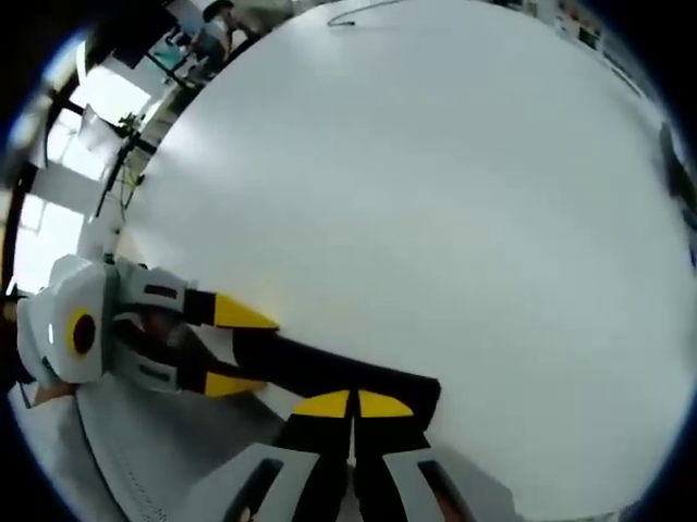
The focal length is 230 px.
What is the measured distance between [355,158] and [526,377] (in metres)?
0.21

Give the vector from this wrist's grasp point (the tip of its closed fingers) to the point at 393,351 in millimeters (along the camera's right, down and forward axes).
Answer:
(16, -11, 10)

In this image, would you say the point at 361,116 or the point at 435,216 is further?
the point at 361,116

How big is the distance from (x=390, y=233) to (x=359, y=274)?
3.5 cm

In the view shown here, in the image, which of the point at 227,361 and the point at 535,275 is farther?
the point at 227,361

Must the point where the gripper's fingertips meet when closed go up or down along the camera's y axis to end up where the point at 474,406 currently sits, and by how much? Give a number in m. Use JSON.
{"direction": "down", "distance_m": 0.024}

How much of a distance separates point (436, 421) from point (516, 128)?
245mm

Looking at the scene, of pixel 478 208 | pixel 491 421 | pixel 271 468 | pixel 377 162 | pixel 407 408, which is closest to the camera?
pixel 271 468

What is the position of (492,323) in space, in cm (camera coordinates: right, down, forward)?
(8.8, 2.7, 12.1)

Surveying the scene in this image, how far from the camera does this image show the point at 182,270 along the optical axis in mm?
223

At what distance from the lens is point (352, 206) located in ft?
0.54

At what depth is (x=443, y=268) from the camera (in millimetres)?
137

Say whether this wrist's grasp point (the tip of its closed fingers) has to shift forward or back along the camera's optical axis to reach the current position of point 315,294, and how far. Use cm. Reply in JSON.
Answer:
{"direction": "forward", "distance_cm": 3.4}

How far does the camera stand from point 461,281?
0.435 feet

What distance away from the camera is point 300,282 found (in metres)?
0.17

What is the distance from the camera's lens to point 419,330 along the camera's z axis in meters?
0.14

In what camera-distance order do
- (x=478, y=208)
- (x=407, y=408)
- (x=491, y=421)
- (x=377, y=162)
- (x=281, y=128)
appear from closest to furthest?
1. (x=407, y=408)
2. (x=491, y=421)
3. (x=478, y=208)
4. (x=377, y=162)
5. (x=281, y=128)

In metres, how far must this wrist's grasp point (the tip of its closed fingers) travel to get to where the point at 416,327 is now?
0.04

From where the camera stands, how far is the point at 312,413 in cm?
7.6

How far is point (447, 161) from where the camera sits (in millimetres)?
148

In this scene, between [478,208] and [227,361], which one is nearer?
[478,208]

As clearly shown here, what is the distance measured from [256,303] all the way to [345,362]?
0.09 meters

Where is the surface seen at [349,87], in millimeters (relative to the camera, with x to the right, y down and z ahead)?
(-1, -223, 197)

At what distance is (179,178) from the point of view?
28.1 centimetres

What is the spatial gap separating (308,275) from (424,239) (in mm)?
85

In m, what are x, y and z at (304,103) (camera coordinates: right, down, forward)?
(-0.055, -0.212, 0.212)
